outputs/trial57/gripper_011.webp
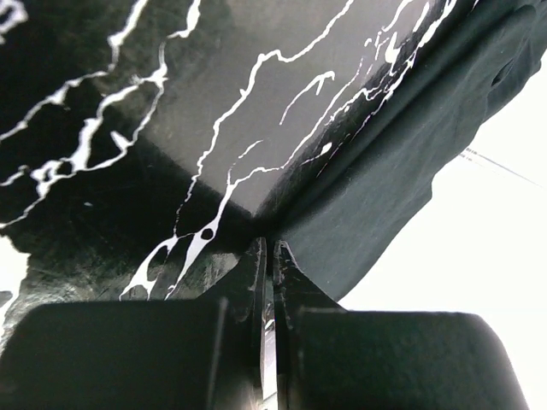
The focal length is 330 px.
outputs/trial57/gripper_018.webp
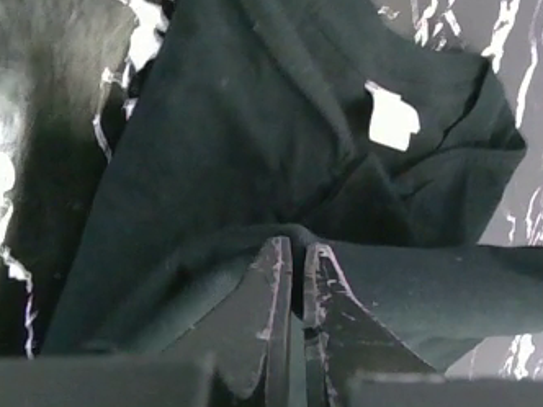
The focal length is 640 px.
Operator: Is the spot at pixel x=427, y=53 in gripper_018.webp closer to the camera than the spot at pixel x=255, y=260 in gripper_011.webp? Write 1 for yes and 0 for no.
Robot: 0
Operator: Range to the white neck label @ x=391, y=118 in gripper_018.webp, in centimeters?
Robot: approximately 31.8 cm
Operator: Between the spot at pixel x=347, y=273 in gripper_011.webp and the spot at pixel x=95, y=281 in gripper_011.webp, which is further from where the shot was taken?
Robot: the spot at pixel x=347, y=273 in gripper_011.webp
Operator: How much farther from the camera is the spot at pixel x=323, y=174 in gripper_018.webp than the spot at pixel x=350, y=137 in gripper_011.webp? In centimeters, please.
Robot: 13.6 cm
